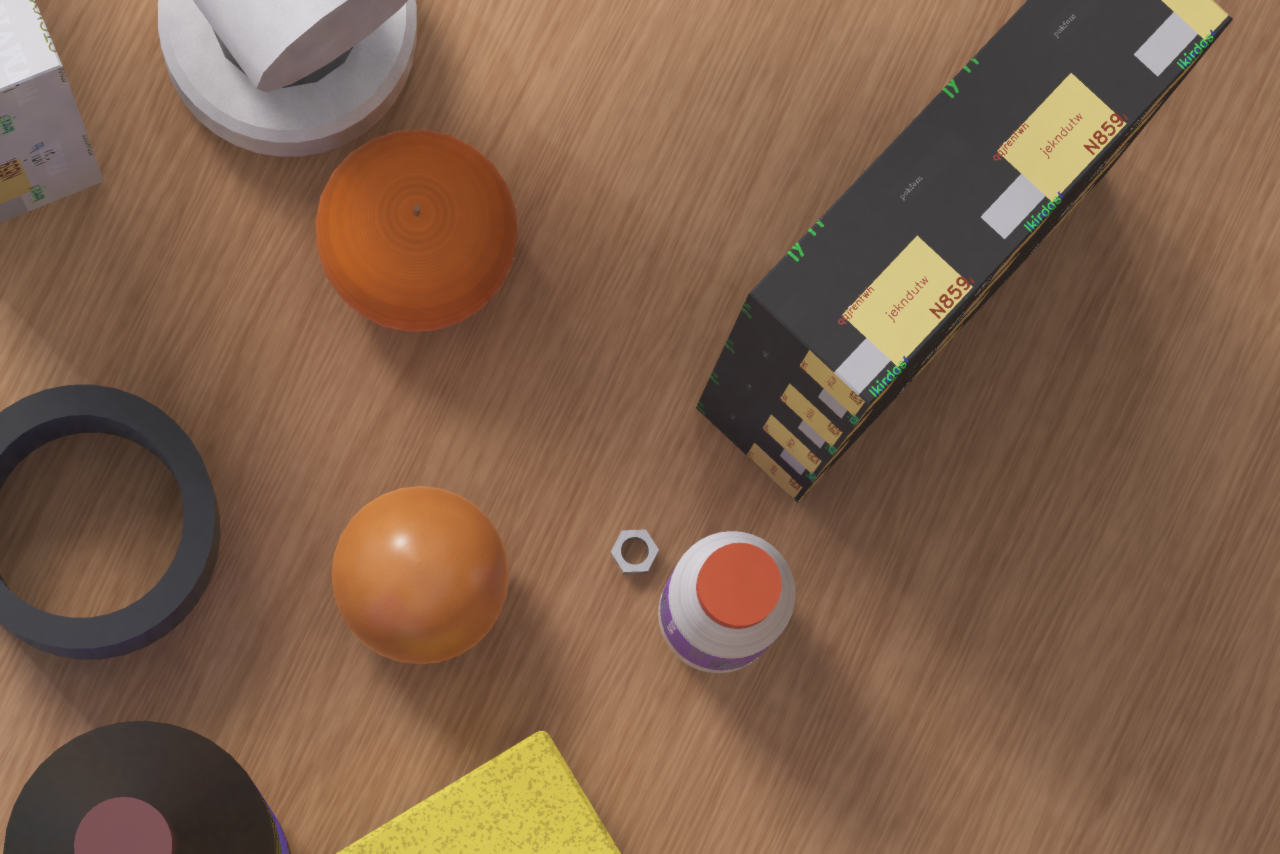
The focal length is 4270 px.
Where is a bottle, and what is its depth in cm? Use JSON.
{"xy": [726, 602], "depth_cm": 153.3}
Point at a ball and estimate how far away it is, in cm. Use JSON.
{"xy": [420, 575], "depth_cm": 157.3}
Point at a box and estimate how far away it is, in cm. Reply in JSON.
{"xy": [943, 223], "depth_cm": 140.1}
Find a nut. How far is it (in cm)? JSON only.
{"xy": [640, 537], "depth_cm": 163.8}
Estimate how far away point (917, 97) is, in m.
1.68
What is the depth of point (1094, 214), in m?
1.67
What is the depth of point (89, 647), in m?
1.58
